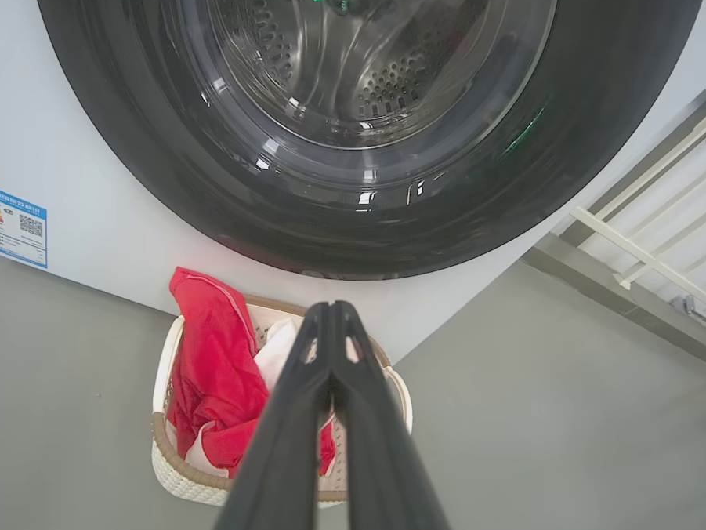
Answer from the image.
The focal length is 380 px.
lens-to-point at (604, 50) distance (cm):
32.4
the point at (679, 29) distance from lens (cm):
29.2
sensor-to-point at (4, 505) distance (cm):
32.9
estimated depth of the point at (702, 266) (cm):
168.5
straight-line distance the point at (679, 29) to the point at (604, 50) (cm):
5.1
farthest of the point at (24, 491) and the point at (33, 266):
point at (33, 266)
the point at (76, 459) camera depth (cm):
39.0
